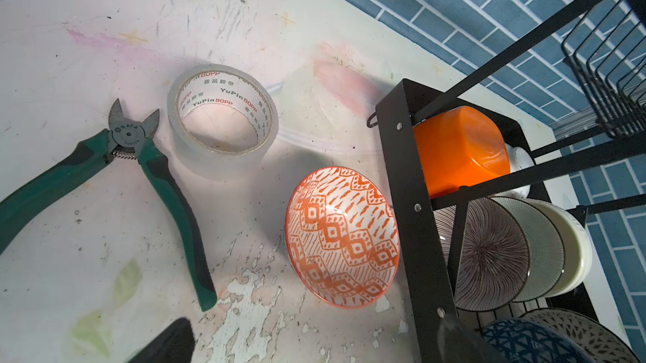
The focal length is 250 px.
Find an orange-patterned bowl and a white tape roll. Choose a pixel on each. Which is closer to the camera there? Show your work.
Orange-patterned bowl: at (341, 229), depth ≈ 27.4 cm
White tape roll: at (212, 84), depth ≈ 24.3 cm
Comparison: 24.3 < 27.4
Closer to the camera: white tape roll
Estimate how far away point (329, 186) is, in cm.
26.0
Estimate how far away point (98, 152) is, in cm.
19.3
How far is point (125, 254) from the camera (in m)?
0.20
